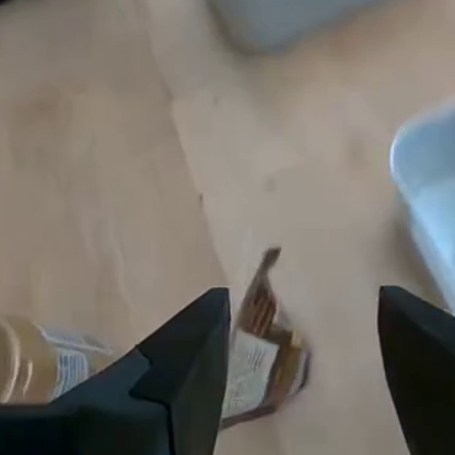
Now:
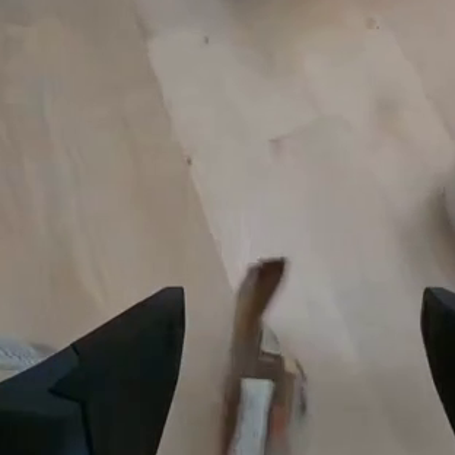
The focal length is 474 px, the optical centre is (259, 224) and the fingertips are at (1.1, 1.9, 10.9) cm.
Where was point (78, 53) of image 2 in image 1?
[118, 114]
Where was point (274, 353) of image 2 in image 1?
[286, 329]
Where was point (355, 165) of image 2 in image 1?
[330, 195]
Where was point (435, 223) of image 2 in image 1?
[393, 242]
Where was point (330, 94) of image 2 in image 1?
[311, 139]
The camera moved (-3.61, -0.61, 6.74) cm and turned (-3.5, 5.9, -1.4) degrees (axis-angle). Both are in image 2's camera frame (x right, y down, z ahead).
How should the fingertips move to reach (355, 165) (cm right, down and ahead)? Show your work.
In image 1: (330, 195)
Lens distortion: small
Without the rotation = (330, 195) rotated by (3.5, -5.9, 1.4) degrees = (282, 167)
Disparity in x = 282 - 355 = -73 px
Pixels from centre = 282 - 259 = 23 px
Depth = (focal length * move right - pixels from centre * move ahead) / disparity = (474 * (-3.61) - 23 * 6.74) / (-73) = (-1711.14 - 155.02) / (-73) = -1866.16 / (-73) = 25.6 cm
Right of the camera = (x - centre x) * depth / focal length = (355 - 259) * 25.6 / 474 = 5.2 cm
Down from the camera = (y - centre y) * depth / focal length = (165 - 224) * 25.6 / 474 = -3.2 cm
Offset = (right, down, depth) - fingertips = (5.2, -3.2, 25.6) - (1.1, 1.9, 10.9) = (4.1, -5.1, 14.7) cm
Between the fingers? no
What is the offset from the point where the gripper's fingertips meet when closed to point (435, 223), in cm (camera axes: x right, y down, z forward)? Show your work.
In image 1: (393, 242)
Lens distortion: small
Without the rotation = (393, 242) rotated by (3.5, -5.9, 1.4) degrees = (341, 216)
Disparity in x = 341 - 435 = -94 px
Pixels from centre = 341 - 259 = 82 px
Depth = (focal length * move right - pixels from centre * move ahead) / disparity = (474 * (-3.61) - 82 * 6.74) / (-94) = (-1711.14 - 552.68) / (-94) = -2263.82 / (-94) = 24.1 cm
Right of the camera = (x - centre x) * depth / focal length = (435 - 259) * 24.1 / 474 = 8.9 cm
Down from the camera = (y - centre y) * depth / focal length = (223 - 224) * 24.1 / 474 = -0.1 cm
Offset = (right, down, depth) - fingertips = (8.9, -0.1, 24.1) - (1.1, 1.9, 10.9) = (7.8, -2.0, 13.2) cm
Between the fingers? no
